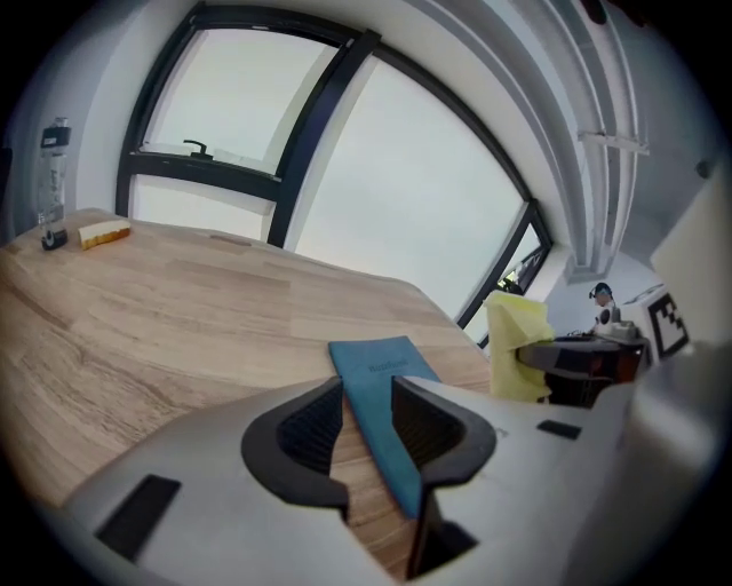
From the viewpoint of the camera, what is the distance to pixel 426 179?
82.9cm

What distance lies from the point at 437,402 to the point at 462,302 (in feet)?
5.464

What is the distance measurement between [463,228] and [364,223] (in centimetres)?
72.1

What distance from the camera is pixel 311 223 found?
0.804 m

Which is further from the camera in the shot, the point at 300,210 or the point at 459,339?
the point at 300,210

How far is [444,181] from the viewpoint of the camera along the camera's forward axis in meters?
0.859

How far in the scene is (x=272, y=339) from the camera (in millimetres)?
202

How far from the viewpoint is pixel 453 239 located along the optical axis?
1090mm

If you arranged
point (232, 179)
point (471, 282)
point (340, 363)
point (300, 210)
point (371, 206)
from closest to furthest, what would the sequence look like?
1. point (340, 363)
2. point (232, 179)
3. point (300, 210)
4. point (371, 206)
5. point (471, 282)

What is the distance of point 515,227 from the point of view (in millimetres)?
1160

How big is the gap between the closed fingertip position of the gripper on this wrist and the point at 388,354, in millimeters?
146

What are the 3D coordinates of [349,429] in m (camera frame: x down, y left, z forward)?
(0.135, 0.015, 0.143)

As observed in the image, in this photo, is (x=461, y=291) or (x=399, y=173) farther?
(x=461, y=291)

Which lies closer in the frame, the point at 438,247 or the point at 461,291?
the point at 438,247

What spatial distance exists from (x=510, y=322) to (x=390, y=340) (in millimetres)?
177

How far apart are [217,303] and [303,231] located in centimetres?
69.4

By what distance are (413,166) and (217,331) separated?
3.392 ft

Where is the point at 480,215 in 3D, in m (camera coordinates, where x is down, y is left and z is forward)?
(-0.555, -0.840, 1.049)

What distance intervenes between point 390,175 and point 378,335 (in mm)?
831

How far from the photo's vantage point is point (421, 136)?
697 mm

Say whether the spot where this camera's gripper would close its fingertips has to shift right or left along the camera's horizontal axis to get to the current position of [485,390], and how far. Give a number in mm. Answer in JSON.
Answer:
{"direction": "right", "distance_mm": 228}

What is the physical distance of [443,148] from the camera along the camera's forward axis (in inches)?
29.51

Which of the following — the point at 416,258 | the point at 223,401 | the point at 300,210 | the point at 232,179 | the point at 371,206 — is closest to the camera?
the point at 223,401

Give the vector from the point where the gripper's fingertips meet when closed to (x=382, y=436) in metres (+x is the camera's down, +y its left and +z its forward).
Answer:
(0.089, -0.010, 0.031)

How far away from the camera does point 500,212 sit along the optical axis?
1.079 metres

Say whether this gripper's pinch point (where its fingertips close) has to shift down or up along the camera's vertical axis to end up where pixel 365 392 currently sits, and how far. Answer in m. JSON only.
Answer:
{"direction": "down", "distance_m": 0.060}

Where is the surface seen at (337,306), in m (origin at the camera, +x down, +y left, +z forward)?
(0.027, 0.052, 0.335)
